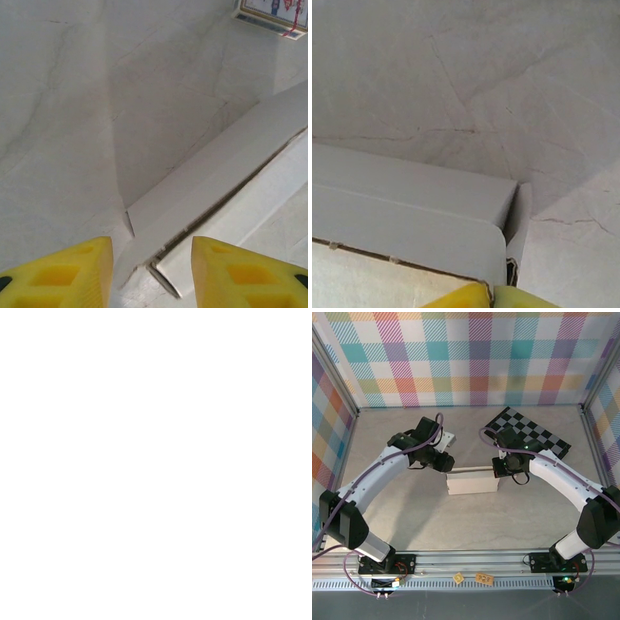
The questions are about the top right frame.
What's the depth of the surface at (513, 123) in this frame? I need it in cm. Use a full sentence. The distance between the lens and the surface at (513, 123) is 22.8 cm.
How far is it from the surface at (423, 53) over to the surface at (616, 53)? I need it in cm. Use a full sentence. The surface at (616, 53) lies at a distance from the surface at (423, 53) of about 10.5 cm.
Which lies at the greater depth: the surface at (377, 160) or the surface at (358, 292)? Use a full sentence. Of the pair the surface at (377, 160) and the surface at (358, 292), the one farther out is the surface at (377, 160).
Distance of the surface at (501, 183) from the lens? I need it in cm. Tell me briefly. The surface at (501, 183) is at a depth of 21.7 cm.
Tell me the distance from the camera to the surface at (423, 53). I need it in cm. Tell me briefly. The surface at (423, 53) sits 23.4 cm from the camera.
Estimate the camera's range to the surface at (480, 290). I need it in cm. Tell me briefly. The depth of the surface at (480, 290) is 8.6 cm.
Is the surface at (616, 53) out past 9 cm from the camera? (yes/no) Yes
